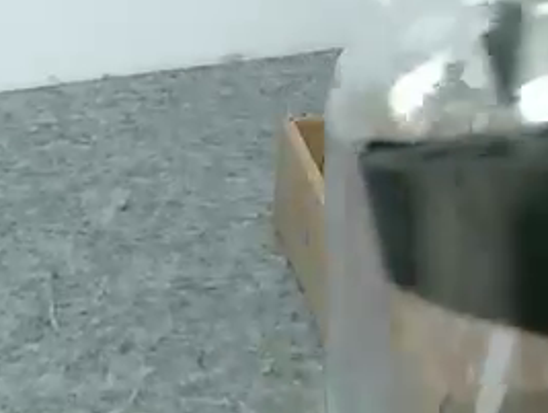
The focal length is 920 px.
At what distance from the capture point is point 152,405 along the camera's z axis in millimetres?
280

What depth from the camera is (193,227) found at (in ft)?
1.14

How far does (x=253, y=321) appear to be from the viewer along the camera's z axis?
311 mm

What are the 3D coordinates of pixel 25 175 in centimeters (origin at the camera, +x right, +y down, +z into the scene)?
(-10.0, -1.2, 37.3)

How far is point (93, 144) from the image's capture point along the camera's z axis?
0.39 meters

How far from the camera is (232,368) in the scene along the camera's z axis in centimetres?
29.4

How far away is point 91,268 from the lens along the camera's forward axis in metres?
0.33

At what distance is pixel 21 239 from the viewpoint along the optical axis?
340 mm

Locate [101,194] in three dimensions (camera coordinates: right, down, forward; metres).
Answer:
(-0.068, -0.005, 0.363)

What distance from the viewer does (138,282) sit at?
12.73 inches

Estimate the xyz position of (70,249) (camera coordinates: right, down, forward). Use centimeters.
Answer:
(-7.4, 1.5, 33.6)

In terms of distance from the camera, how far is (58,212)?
1.159 feet
